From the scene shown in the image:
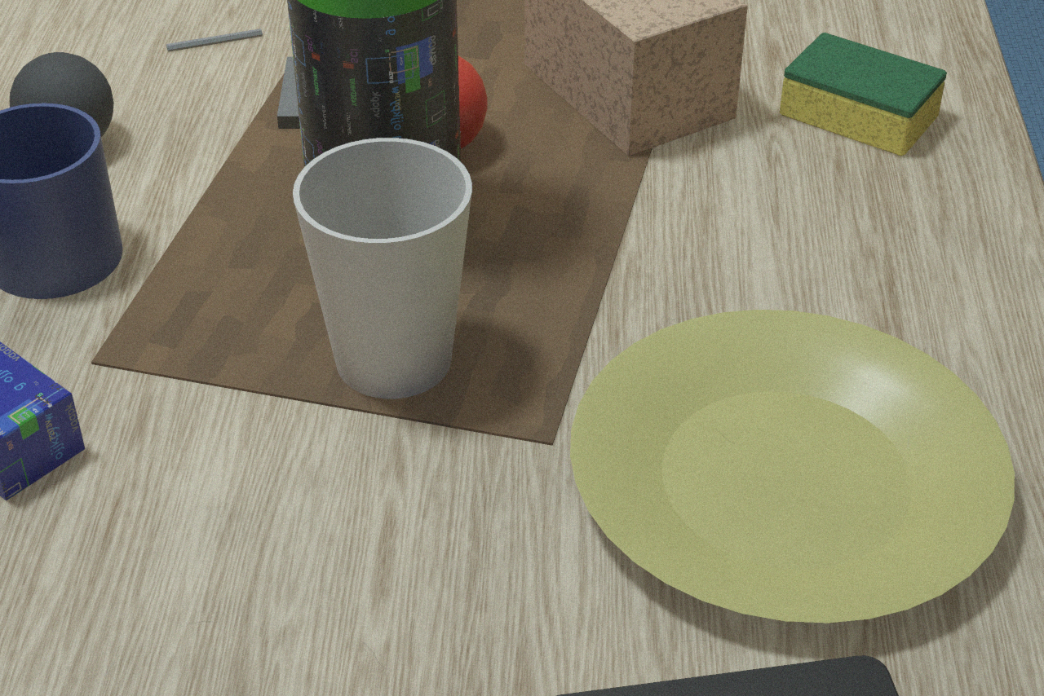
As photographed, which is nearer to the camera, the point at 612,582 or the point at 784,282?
the point at 612,582

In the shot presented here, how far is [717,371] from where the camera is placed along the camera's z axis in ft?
2.792

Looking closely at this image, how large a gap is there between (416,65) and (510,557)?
0.856ft

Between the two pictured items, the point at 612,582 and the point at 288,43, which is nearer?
the point at 612,582

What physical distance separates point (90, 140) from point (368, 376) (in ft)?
0.715

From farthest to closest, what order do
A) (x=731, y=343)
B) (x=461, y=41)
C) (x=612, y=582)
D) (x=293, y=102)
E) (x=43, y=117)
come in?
1. (x=461, y=41)
2. (x=293, y=102)
3. (x=43, y=117)
4. (x=731, y=343)
5. (x=612, y=582)

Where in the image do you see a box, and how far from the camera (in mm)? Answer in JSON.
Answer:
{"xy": [640, 63], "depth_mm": 968}

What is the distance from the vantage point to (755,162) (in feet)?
3.304

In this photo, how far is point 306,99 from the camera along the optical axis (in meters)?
0.881

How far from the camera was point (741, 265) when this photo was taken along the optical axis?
932mm

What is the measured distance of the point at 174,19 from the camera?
1.132 m

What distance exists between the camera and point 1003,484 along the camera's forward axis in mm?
776

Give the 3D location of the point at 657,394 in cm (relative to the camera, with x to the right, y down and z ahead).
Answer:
(6.8, 2.3, 83.6)

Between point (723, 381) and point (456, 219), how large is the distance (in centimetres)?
16.9

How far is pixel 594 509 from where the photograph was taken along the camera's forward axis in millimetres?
763

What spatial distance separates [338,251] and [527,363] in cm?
13.8

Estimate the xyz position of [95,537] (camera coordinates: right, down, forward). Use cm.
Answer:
(-19.9, 8.9, 77.7)

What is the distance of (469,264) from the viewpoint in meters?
0.929
